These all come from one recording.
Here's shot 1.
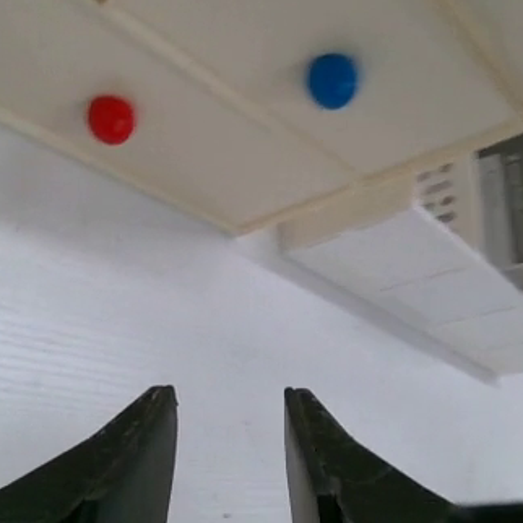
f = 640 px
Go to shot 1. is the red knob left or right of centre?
left

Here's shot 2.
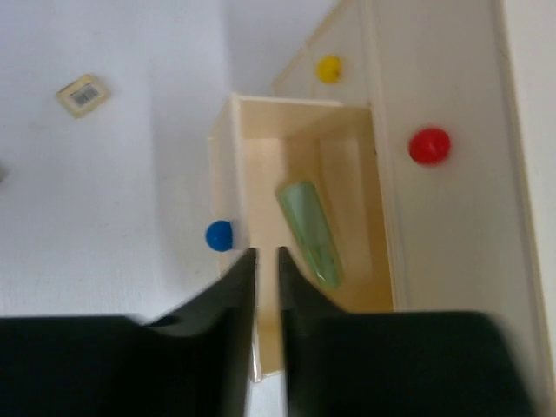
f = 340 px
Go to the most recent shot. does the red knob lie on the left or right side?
right

